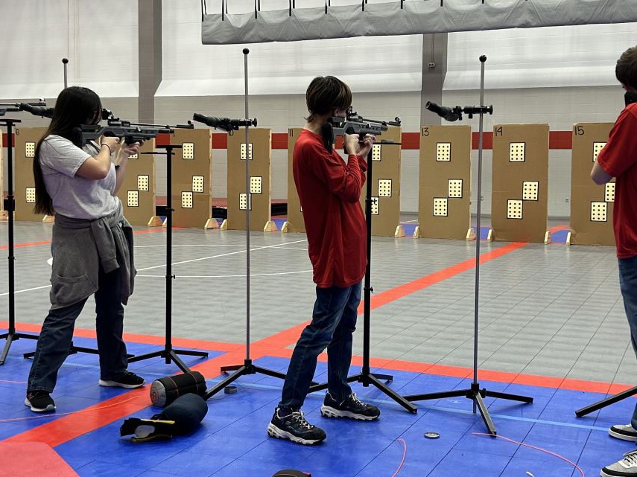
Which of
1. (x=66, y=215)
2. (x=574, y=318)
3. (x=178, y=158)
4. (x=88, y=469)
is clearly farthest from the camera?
(x=178, y=158)

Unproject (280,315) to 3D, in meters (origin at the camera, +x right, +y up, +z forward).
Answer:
(-0.31, -0.62, 6.35)

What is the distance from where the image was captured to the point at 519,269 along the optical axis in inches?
360

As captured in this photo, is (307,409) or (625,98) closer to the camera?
(625,98)

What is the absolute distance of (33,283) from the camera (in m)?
7.84

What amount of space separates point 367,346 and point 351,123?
1.36 metres

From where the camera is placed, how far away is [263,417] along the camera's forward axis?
3.75m

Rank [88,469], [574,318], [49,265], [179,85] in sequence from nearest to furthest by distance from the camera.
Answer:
[88,469] < [574,318] < [49,265] < [179,85]

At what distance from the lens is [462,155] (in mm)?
12662

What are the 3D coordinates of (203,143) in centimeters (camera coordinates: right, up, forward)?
(-208, 173, 1423)

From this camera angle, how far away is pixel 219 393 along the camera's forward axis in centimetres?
412

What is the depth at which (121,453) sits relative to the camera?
325 cm

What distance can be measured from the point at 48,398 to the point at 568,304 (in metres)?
4.64

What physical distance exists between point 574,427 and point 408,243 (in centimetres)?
849

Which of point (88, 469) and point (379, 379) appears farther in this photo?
point (379, 379)

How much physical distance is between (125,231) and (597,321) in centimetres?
378

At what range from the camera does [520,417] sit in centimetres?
378

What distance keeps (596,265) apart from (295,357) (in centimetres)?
702

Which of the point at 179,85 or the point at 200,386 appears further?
the point at 179,85

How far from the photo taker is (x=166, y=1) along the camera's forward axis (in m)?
17.8

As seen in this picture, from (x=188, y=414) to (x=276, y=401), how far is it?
2.05ft

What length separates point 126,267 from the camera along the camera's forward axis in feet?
13.2

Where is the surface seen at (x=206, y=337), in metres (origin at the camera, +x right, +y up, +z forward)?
(-0.78, -0.69, 5.48)
